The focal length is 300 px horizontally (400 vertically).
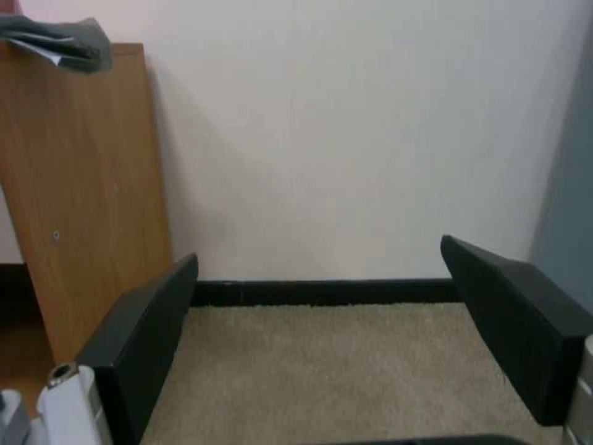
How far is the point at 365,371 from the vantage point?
23.66 inches

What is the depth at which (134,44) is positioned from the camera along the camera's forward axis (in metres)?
0.514

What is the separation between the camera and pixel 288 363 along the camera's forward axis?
61.1cm

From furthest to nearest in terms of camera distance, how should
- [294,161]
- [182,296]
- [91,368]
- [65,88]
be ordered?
[294,161] > [65,88] > [182,296] > [91,368]

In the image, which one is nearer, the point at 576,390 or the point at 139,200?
the point at 576,390

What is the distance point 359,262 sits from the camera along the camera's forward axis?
704 millimetres

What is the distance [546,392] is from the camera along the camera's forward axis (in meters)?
0.076

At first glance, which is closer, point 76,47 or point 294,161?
point 76,47

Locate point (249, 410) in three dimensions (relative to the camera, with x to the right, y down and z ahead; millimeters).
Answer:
(-83, 250, 532)

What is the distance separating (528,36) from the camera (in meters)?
0.557

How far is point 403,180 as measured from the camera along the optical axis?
0.642m

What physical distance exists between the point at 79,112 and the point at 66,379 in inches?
15.80

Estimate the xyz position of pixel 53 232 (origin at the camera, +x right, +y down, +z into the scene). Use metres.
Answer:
(-0.274, 0.009, 0.337)

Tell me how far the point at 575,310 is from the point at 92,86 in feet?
1.640

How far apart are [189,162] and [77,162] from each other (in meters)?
0.254

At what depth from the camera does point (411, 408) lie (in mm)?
543

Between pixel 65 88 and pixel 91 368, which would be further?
pixel 65 88

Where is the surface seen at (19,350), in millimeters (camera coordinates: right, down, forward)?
(-473, 165, 510)

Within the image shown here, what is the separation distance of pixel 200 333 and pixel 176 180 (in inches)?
9.98

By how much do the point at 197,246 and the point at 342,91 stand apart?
400 mm

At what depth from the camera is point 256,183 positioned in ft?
2.093

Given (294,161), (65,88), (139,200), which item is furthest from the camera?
(294,161)

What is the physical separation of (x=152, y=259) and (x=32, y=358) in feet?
0.706
